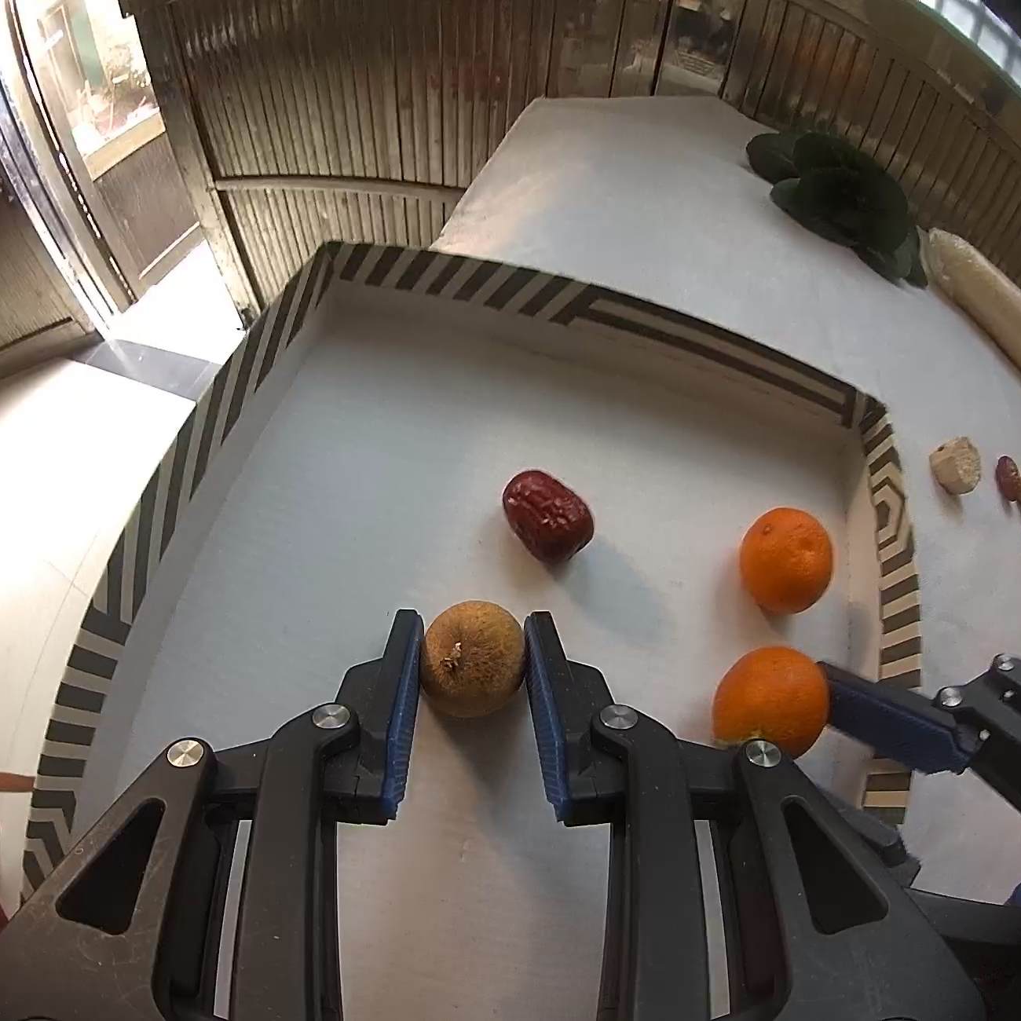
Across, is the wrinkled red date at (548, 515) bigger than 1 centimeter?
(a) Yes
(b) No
(a) Yes
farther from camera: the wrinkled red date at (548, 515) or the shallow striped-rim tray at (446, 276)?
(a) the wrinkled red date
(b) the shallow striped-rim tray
(b) the shallow striped-rim tray
